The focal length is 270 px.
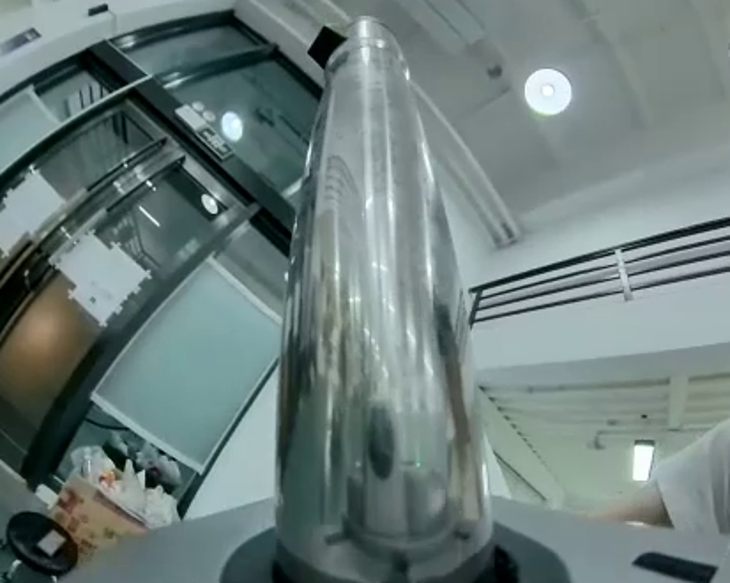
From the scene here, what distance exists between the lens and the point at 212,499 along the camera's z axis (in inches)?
49.69

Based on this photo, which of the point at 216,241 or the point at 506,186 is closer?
the point at 216,241

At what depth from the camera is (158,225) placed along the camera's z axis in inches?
68.08

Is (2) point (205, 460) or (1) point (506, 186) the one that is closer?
(2) point (205, 460)

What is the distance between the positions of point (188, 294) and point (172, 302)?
0.415ft

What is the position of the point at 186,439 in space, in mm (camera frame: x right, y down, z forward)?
(-1225, 924, 1449)

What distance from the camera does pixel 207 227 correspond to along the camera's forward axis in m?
1.944

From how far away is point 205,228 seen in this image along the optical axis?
1.933 m

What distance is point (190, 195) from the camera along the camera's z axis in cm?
191.8

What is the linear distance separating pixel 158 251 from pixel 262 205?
0.871m

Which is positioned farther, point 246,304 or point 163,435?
point 246,304

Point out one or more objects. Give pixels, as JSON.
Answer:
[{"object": "chrome wand", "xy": [375, 311]}]

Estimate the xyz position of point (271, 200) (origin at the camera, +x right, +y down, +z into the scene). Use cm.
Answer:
(-77.6, -77.5, 222.5)

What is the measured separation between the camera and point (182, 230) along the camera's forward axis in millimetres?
1830

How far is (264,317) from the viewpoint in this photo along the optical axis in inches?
80.37

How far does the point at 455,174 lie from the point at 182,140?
10.907ft

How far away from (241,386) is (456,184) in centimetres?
381.8

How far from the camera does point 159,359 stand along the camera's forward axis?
1530 mm
